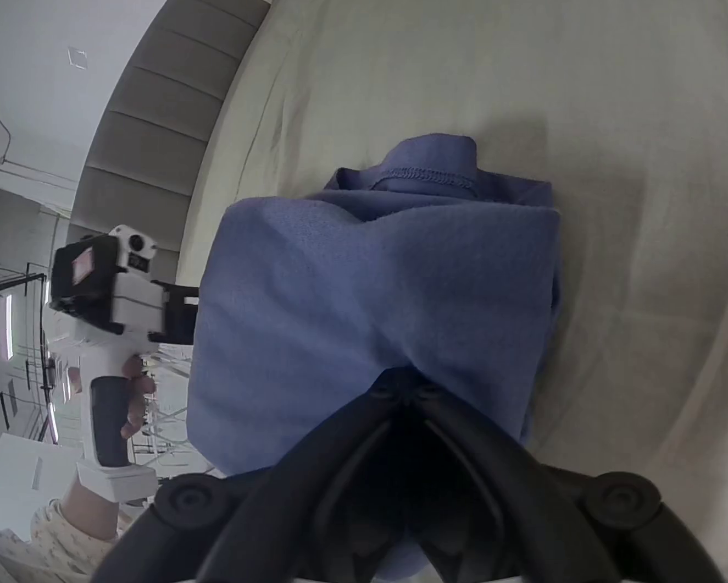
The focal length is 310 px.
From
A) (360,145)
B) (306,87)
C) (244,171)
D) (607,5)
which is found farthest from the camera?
(244,171)

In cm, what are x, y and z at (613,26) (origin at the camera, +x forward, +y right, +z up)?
(6.3, 9.8, 10.3)

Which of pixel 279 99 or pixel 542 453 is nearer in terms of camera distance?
pixel 542 453

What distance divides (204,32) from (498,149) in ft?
3.645

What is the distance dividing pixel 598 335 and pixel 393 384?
66 mm

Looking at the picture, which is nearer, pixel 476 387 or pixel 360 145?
pixel 476 387

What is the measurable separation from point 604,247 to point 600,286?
0.013 m

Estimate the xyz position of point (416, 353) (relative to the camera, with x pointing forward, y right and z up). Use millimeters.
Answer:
(94, 16, -19)

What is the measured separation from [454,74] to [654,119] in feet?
0.326

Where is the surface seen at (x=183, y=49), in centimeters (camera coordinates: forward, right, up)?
(66.1, -59.3, 69.7)

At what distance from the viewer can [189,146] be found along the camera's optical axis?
2.481 feet

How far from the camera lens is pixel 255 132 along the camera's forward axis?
0.370 meters

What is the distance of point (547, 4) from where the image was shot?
84 mm

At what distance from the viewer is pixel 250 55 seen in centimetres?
65.4

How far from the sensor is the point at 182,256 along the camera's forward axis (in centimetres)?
74.0

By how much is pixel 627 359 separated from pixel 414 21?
0.224m

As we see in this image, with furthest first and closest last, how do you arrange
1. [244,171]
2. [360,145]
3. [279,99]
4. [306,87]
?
1. [244,171]
2. [279,99]
3. [306,87]
4. [360,145]

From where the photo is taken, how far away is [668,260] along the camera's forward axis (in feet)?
0.201

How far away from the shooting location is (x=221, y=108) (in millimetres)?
781

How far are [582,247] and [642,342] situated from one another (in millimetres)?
36

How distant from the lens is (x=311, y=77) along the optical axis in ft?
0.848

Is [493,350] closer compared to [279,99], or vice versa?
[493,350]

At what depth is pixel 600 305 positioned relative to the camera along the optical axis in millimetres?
78
